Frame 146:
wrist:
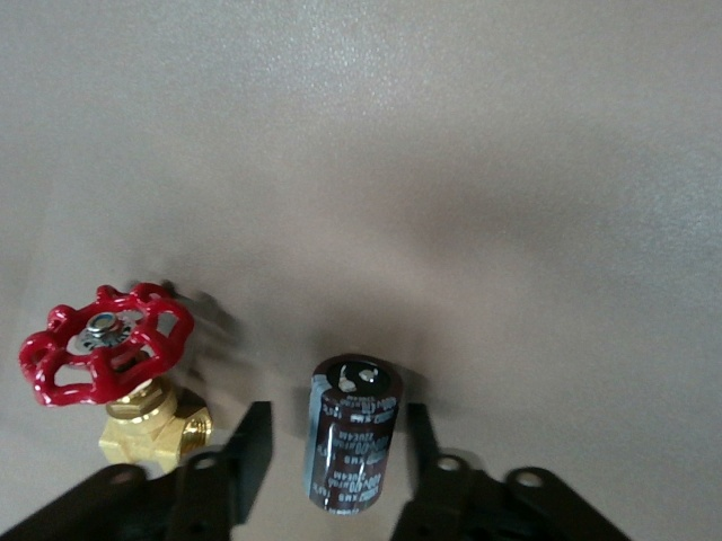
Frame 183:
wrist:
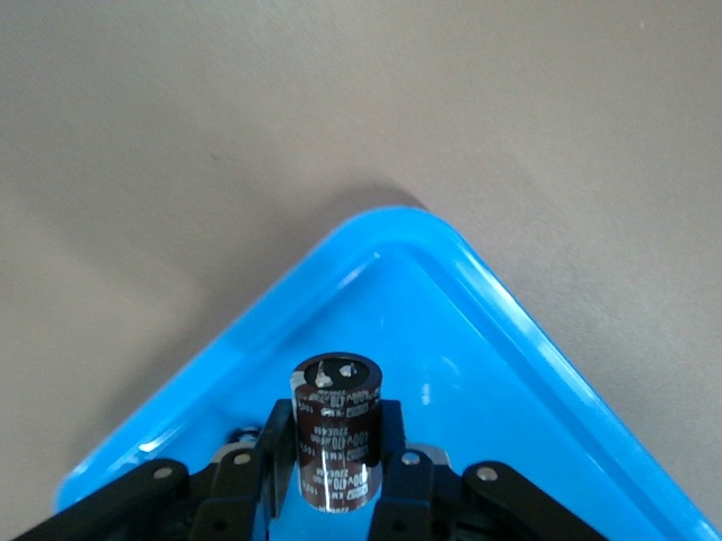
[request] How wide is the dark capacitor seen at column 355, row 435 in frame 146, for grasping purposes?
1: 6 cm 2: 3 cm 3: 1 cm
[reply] 2
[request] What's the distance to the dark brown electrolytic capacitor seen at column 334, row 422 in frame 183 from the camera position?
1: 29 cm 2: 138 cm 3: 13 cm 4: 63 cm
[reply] 3
